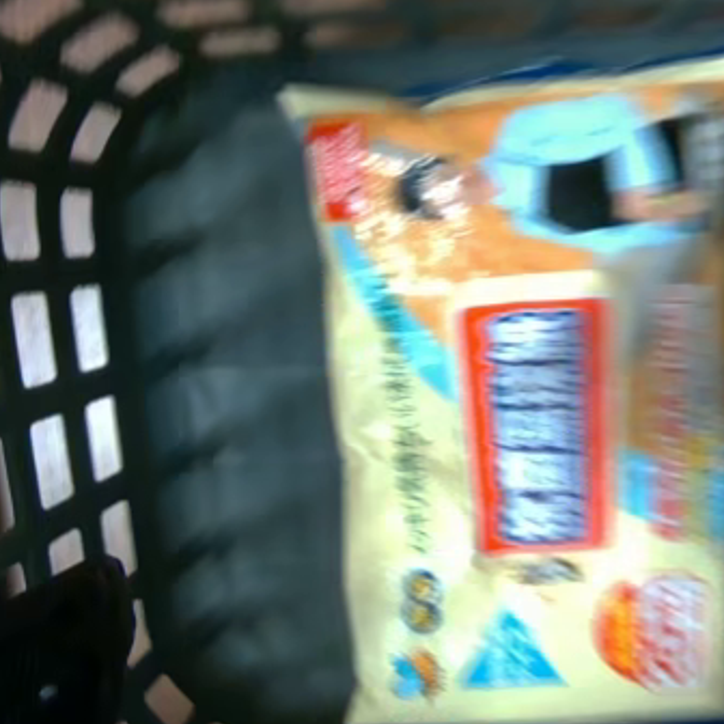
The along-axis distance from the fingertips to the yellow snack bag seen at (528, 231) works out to 4.7 in.
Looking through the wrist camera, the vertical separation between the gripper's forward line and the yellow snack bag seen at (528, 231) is 0.6 in up.
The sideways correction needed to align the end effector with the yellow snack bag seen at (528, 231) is 0.8 in to the right.
